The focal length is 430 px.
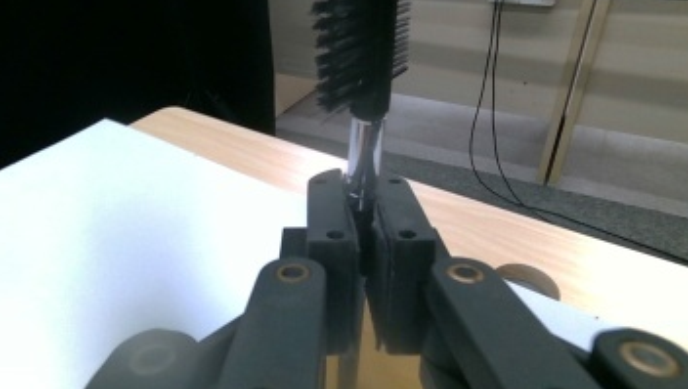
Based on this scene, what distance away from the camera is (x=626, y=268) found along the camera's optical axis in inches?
13.62

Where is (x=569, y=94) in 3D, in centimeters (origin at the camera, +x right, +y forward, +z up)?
(65.8, 126.9, 29.3)

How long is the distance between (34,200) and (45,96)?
680mm

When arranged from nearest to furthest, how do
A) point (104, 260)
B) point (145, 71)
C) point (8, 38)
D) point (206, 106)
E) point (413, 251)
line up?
point (413, 251) < point (104, 260) < point (8, 38) < point (145, 71) < point (206, 106)

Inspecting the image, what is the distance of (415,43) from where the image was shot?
4.605 feet

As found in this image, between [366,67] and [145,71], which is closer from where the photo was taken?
[366,67]

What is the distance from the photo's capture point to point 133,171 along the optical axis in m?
0.46

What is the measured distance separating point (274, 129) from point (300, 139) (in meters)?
0.35

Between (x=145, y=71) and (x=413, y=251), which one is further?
(x=145, y=71)

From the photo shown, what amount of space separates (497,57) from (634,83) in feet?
1.18

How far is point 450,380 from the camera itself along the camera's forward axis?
0.238 ft

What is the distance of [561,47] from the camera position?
120.6cm

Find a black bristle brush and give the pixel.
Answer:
[368,18]

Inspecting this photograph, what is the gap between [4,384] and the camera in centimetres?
26.3

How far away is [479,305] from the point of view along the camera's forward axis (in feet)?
0.21

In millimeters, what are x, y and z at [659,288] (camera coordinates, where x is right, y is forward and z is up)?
(232, 329, -69)

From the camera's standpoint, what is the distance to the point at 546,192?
149.9 cm

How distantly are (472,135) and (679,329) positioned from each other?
125.1 cm
